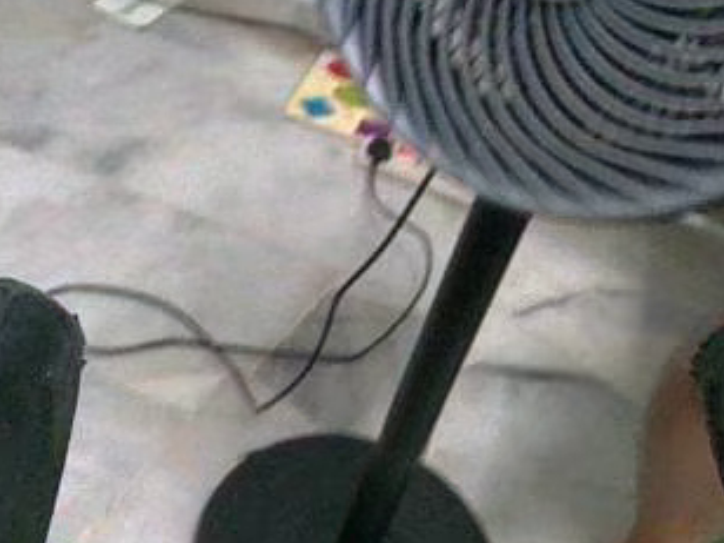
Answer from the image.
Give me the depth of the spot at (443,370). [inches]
27.5 inches
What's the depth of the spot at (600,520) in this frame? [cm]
101.7 centimeters
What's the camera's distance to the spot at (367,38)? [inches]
17.7 inches
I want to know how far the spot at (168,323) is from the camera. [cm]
107.8 centimeters
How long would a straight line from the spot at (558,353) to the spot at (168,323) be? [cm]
47.6 centimeters
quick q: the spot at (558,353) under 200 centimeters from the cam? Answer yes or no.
yes
